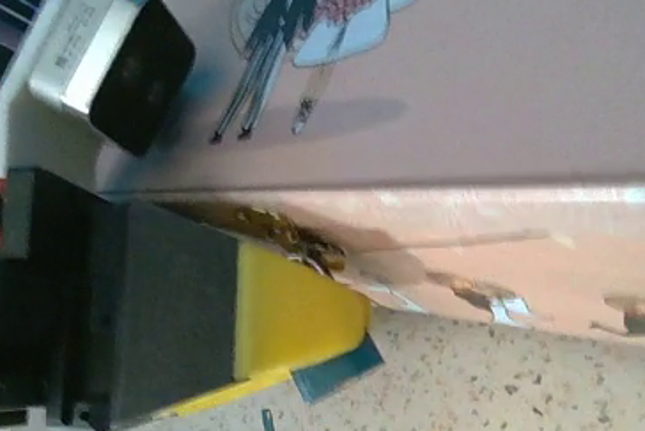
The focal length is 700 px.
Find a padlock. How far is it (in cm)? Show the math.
Position in the image: (341, 362)
Opposite edges: (298, 390), (376, 349)
Span in pixels = √((376 − 298)² + (390 − 349)²) = 88 px
Physical span ≈ 2.4 cm
Distance = focal length × physical span / span in pixels = 700 × 2.4 / 88 = 19.1 cm
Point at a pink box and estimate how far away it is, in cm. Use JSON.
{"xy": [571, 48], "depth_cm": 12.4}
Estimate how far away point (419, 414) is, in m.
0.250
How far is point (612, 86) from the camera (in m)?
0.114
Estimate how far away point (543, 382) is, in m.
0.219
